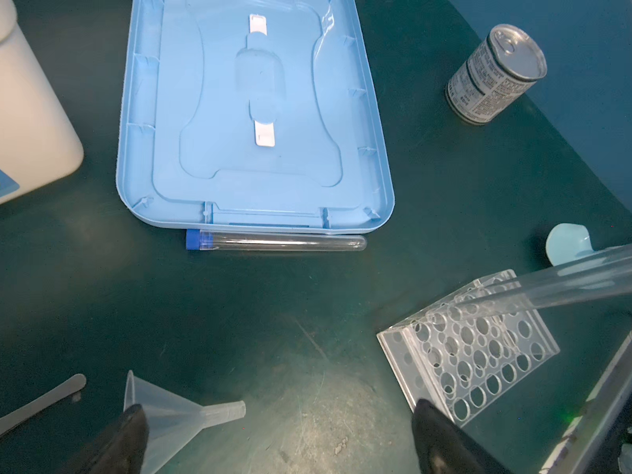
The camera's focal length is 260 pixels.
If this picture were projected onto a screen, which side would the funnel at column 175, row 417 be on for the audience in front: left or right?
Left
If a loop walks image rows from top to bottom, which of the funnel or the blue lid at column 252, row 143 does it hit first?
The blue lid
